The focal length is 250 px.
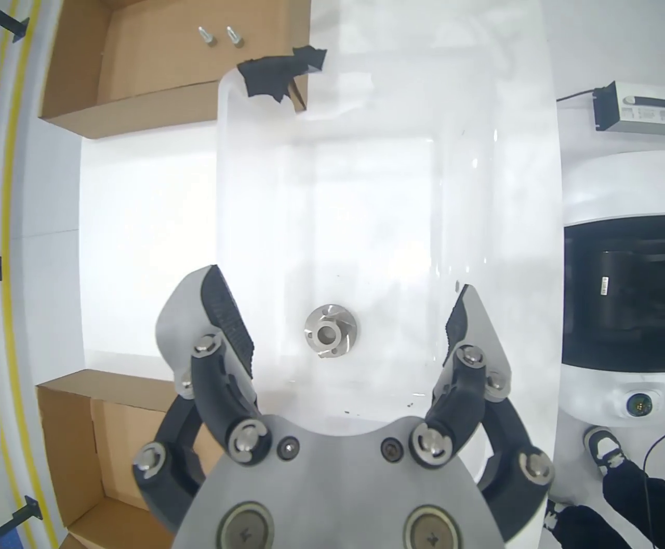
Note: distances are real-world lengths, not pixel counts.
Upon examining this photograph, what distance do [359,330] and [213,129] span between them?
0.952 ft

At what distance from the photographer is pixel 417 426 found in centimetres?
6.2

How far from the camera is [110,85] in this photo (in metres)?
0.305

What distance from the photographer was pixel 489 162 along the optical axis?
237 mm

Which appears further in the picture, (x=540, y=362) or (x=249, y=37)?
(x=249, y=37)

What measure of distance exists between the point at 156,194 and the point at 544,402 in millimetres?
498

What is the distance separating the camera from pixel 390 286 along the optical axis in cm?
25.9

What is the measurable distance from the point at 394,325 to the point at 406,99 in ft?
0.768

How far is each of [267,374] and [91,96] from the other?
439 millimetres

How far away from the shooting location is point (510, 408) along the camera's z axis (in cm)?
7.9

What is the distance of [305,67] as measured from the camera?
179mm

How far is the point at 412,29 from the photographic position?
24.5 cm

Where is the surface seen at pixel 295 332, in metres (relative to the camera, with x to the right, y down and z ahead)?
(-0.037, 0.064, 0.279)

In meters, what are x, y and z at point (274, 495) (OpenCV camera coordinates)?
(-0.012, 0.048, 0.052)

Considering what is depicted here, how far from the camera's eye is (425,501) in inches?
1.98

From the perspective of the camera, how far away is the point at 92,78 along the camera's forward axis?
30.7cm

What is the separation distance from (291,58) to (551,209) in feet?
0.876

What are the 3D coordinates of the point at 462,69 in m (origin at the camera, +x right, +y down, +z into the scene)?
(0.134, -0.209, 0.238)

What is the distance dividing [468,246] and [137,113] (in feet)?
1.313

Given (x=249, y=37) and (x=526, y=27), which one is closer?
(x=526, y=27)
